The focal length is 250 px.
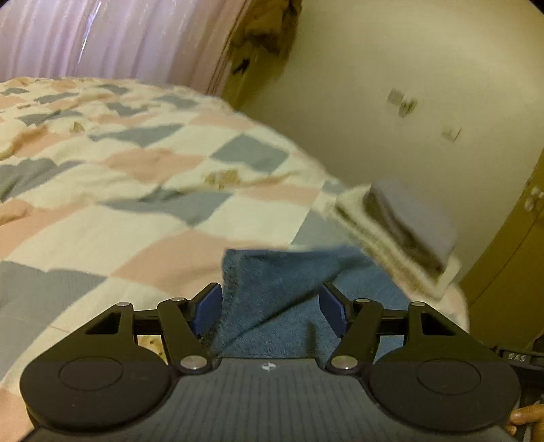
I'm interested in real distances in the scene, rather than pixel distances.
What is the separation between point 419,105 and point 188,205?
56.26 inches

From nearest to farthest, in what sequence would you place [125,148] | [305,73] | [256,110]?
[125,148] < [305,73] < [256,110]

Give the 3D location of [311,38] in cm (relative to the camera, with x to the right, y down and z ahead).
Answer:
(31.9, -144.0, 150.5)

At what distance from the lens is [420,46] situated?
40.15 inches

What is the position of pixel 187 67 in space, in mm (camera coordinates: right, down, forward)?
(-600, -1181, 1517)

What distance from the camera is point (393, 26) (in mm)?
1087

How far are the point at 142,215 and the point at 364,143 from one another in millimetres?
1478

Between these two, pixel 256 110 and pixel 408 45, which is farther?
pixel 256 110

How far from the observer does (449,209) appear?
1.16 metres

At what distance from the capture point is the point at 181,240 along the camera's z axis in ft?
0.89

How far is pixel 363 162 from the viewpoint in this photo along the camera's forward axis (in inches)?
58.19

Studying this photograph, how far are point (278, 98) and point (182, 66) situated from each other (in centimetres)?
78.9

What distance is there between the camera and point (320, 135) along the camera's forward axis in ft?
5.41

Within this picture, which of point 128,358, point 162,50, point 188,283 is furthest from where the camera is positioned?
point 162,50

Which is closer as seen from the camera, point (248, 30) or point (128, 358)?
point (128, 358)

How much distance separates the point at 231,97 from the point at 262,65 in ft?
1.24

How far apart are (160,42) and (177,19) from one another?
206 millimetres

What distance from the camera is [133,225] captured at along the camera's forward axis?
25.9 cm

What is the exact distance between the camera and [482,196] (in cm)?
100.2

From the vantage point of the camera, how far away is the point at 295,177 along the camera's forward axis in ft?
1.94

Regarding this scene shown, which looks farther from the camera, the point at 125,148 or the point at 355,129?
the point at 355,129

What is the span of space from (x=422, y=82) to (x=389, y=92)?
230 millimetres

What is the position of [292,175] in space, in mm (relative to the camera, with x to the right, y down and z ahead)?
(55, -128, 589)
